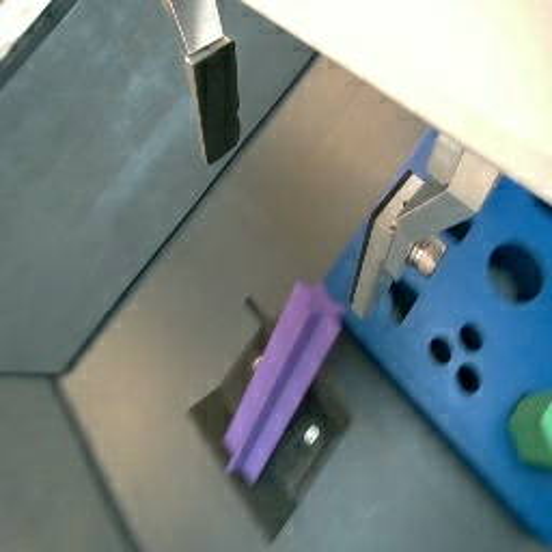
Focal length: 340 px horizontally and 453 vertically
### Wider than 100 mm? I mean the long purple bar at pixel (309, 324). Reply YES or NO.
NO

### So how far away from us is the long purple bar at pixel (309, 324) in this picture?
about 24.6 cm

